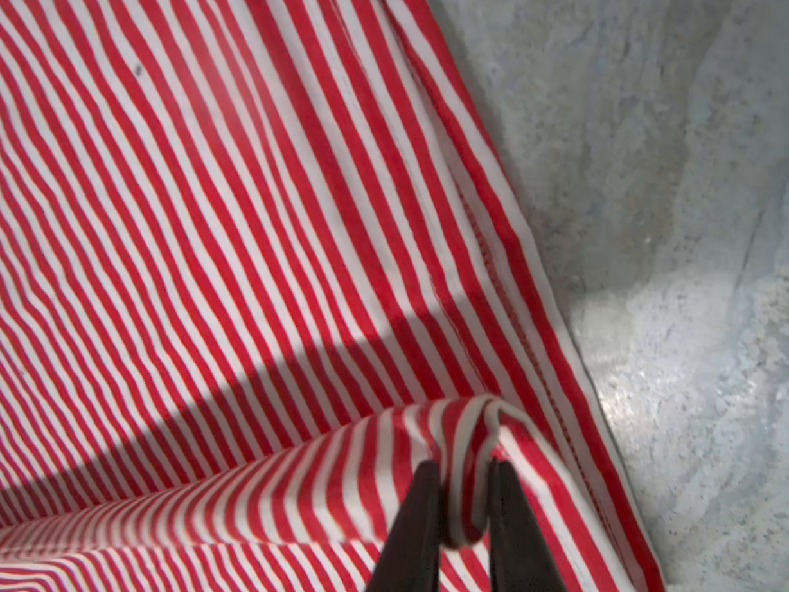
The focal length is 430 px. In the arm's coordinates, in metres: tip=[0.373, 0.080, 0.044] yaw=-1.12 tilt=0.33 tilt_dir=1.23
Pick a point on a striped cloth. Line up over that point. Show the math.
Striped cloth: pixel (189, 295)
Spot straight below the gripper: (454, 486)
Offset right in the picture: about -0.106 m
Offset up in the picture: about 0.018 m
Picture right, in the arm's axes = (cos(yaw), sin(yaw)) = (cos(-1.12), sin(-1.12)) = (0.436, -0.900)
Picture up, in the arm's axes = (-sin(yaw), cos(yaw)) = (0.900, 0.436)
Move = offset right * picture right + offset up * picture up = -0.106 * (0.436, -0.900) + 0.018 * (0.900, 0.436) = (-0.030, 0.103) m
Goal = tip + move = (0.373, 0.080) + (-0.030, 0.103) = (0.343, 0.183) m
Distance to move = sqrt((-0.030)^2 + 0.103^2) = 0.107 m
Lined up before the move (within 0.02 m)? 0.107 >= 0.02, so no
